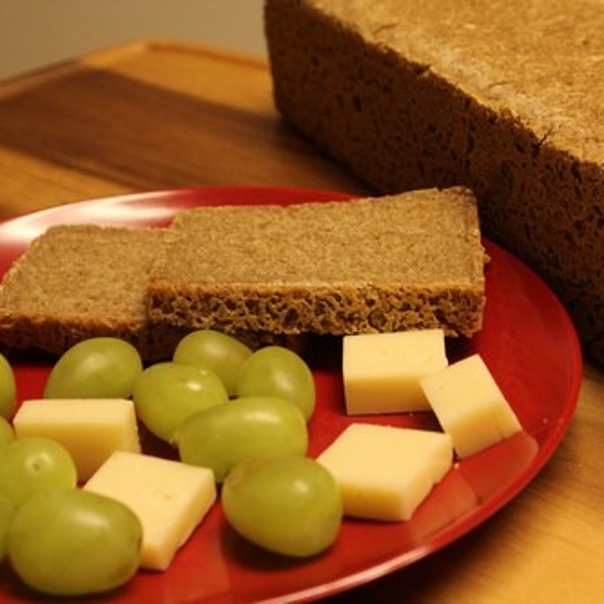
By my estimate, the cheese cube at (x=387, y=468) is 37 centimeters from the camera.
The green grape at (x=75, y=543) sits 34 centimeters from the camera.
As for the dark rye bread at (x=327, y=267) and the point at (x=75, y=158), the farther away is the point at (x=75, y=158).
Along the optical axis, the point at (x=160, y=158) lies beyond the point at (x=365, y=369) by 17 centimeters.
The distance of the green grape at (x=75, y=543) from the dark rye bread at (x=327, y=267) is about 12 centimeters.
The distance of the cheese cube at (x=387, y=468) from the point at (x=274, y=253) is about 9 centimeters.
